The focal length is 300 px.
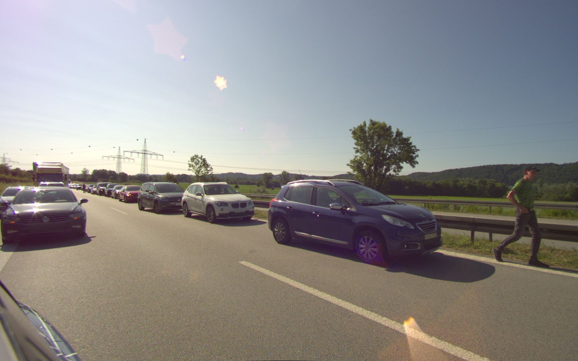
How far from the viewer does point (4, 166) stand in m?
75.7

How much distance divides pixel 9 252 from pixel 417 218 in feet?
28.3

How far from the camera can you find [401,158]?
27.1m

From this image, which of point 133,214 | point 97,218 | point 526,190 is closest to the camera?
point 526,190

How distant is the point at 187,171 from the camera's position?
6823 centimetres

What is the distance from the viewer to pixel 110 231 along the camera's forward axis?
31.2 feet

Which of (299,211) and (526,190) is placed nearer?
(526,190)

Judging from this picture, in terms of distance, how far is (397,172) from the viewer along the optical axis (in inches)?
1100

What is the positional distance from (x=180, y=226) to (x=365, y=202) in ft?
23.4

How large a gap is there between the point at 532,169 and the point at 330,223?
368 centimetres

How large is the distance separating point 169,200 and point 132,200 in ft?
39.0

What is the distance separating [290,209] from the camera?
7.04 m

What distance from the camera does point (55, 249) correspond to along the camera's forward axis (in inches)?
271

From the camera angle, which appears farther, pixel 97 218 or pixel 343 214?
pixel 97 218

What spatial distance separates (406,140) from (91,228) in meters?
26.5

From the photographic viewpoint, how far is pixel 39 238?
27.2 ft

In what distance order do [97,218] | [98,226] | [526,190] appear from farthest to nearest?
[97,218], [98,226], [526,190]

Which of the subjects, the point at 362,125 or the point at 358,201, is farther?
the point at 362,125

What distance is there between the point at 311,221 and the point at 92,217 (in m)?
12.0

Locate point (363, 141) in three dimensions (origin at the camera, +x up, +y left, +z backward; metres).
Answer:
(3.63, -7.83, -29.91)

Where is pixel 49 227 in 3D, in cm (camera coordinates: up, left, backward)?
(-121, 605, -772)

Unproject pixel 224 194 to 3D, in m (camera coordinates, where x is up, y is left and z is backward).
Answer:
(-0.60, 2.42, -12.08)

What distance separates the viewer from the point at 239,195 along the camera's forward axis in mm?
12586
